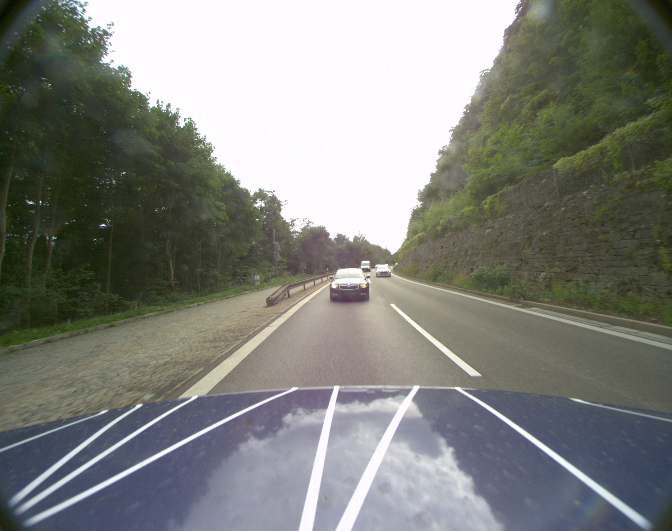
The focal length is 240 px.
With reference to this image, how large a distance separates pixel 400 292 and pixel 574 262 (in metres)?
7.57

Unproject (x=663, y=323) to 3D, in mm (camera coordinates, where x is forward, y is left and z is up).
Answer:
(5102, -7048, -1199)

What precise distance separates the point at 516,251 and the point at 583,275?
351 cm

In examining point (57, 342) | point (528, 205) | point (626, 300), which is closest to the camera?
point (626, 300)

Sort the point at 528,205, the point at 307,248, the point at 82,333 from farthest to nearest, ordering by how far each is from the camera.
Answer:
1. the point at 307,248
2. the point at 528,205
3. the point at 82,333

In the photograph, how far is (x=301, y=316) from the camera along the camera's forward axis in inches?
317

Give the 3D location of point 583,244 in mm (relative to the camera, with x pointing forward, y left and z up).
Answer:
(7653, -7984, 779)

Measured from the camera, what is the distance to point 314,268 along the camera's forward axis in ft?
189

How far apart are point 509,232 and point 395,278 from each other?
16.9m

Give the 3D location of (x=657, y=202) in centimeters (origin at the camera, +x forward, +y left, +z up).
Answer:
(598, -812, 167)

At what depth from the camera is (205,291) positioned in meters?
20.3

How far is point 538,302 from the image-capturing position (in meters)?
8.35

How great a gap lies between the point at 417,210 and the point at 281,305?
51039 millimetres

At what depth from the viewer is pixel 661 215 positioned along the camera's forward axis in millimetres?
5742

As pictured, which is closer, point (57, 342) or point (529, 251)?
point (57, 342)

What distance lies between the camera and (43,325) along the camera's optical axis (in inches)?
384

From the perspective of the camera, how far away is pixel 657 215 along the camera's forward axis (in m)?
5.95

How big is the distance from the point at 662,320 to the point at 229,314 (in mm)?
12767

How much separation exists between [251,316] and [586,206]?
12.1 metres

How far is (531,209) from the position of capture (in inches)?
446

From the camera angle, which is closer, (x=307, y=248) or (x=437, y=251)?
(x=437, y=251)

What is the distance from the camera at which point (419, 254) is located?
28733 millimetres

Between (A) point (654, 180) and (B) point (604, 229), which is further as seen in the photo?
(B) point (604, 229)
